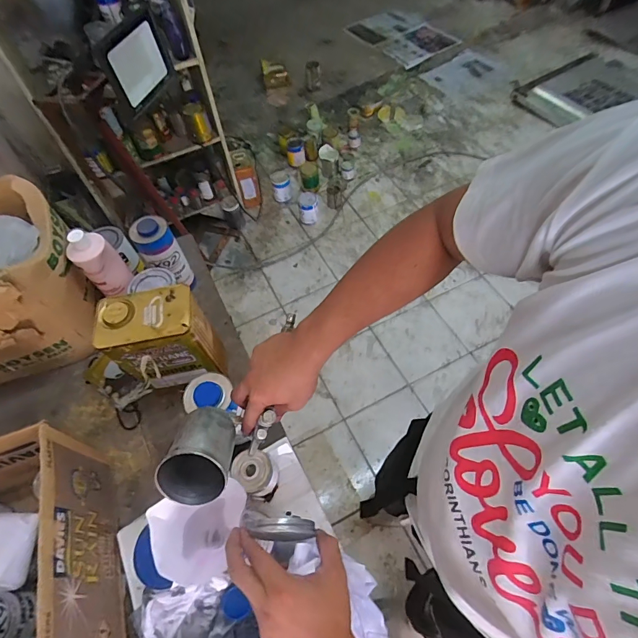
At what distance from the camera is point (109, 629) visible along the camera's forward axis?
0.608 metres

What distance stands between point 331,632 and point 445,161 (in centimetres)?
256.5

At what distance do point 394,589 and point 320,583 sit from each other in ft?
3.294

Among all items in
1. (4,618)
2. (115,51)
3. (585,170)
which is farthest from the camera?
(115,51)

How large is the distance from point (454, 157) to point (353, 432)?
1.923 metres

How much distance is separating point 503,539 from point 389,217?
6.618 ft

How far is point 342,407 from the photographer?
5.010 feet

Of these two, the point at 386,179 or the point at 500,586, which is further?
the point at 386,179

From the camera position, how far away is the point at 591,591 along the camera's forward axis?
233 mm

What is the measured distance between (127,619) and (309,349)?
0.600m

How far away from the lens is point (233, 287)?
73.47 inches

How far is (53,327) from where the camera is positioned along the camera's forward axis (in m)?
0.806

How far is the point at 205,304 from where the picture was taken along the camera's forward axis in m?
0.942

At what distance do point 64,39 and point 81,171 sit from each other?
1.717ft

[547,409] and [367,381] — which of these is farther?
[367,381]

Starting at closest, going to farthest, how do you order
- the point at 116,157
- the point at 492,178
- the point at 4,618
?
the point at 492,178 < the point at 4,618 < the point at 116,157

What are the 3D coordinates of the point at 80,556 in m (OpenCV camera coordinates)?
(-0.371, 0.370, 0.599)

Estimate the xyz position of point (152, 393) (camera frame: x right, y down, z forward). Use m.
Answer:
(-0.379, 0.168, 0.872)

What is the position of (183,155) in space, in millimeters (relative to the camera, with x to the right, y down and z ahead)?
(-637, -771, 1810)

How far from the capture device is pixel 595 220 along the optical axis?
241 mm

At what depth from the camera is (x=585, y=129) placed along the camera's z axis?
0.271 meters

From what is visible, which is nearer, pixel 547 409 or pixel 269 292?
pixel 547 409

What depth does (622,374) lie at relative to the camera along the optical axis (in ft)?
0.729
